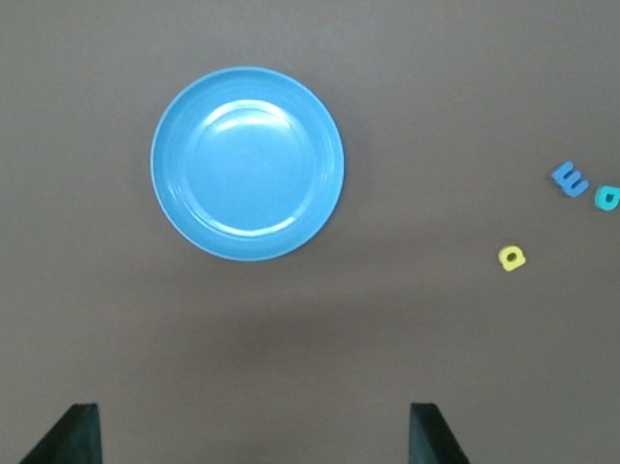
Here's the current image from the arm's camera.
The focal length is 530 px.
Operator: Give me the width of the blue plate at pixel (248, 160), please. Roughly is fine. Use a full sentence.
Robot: The blue plate at pixel (248, 160) has a width of 20 cm.
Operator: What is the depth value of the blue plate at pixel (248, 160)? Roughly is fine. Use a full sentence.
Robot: The depth of the blue plate at pixel (248, 160) is 55 cm.
